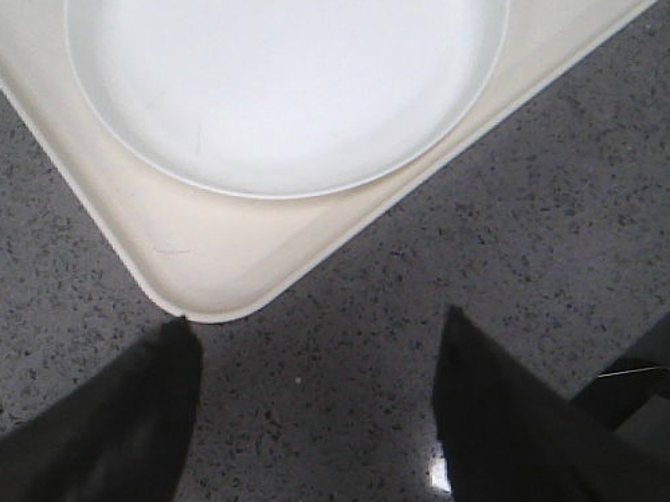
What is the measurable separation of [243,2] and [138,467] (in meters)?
0.244

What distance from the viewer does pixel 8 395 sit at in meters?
0.253

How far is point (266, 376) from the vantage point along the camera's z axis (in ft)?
0.821

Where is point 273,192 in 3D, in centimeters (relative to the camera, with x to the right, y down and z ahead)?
(-2.5, -2.3, 26.0)

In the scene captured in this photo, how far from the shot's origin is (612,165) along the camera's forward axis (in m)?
0.267

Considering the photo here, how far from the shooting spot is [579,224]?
0.261 m

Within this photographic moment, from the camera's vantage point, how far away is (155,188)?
27.2 cm

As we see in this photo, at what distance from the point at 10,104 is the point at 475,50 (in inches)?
8.04

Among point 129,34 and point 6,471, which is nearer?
point 6,471

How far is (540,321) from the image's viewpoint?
25.1 centimetres

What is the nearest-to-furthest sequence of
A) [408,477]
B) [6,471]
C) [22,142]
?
[6,471] → [408,477] → [22,142]

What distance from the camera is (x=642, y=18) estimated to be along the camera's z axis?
0.284m

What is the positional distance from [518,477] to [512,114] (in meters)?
0.212

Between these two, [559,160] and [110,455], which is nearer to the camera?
[110,455]

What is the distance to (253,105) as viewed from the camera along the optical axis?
10.93 inches

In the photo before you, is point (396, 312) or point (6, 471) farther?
point (396, 312)

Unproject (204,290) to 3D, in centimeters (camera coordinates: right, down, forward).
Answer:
(-5.1, 1.6, 25.9)

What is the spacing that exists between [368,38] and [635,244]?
13.8 cm

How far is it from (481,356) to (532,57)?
21.1 centimetres

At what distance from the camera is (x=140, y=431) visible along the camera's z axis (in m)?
0.094

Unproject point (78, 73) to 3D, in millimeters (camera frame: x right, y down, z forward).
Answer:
(-106, -73, 267)

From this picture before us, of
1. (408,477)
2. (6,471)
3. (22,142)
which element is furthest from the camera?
(22,142)

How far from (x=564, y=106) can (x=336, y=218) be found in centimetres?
10.6
